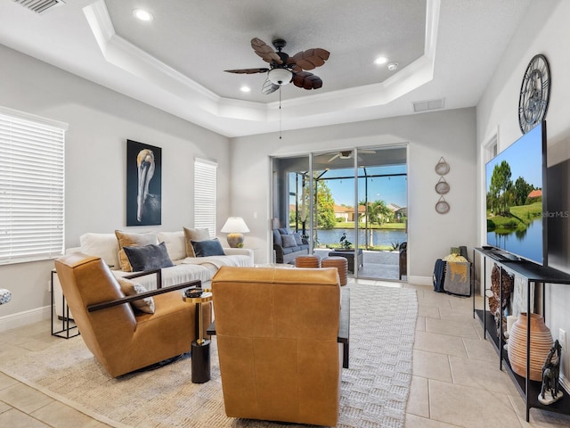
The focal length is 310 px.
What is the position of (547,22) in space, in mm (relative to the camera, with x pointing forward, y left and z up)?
(2193, -1881, 1370)

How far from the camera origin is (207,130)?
606 centimetres

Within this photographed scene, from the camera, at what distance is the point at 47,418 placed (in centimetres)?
174

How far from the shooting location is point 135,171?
14.8 feet

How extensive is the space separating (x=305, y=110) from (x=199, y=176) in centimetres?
233

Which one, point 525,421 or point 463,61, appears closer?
point 525,421

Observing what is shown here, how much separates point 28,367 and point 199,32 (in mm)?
3439

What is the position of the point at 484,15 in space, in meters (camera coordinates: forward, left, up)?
(2.63, -1.71, 1.71)

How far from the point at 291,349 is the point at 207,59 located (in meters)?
3.74

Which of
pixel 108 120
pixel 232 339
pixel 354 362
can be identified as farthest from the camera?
pixel 108 120

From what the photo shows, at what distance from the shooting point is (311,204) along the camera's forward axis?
620cm

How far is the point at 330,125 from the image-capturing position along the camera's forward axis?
583 cm

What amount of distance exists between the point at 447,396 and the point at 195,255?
3.67 m

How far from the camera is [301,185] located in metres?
6.29

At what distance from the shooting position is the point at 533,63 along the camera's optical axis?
2.43m

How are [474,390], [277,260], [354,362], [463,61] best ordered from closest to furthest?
[474,390] → [354,362] → [463,61] → [277,260]

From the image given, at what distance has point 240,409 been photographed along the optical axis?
159cm

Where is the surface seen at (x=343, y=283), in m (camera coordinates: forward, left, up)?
(4.84, -0.92, -1.09)

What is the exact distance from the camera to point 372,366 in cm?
233

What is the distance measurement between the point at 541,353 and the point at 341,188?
427 centimetres

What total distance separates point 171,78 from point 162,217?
6.86ft

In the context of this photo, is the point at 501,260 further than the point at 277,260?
No

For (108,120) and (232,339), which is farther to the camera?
(108,120)
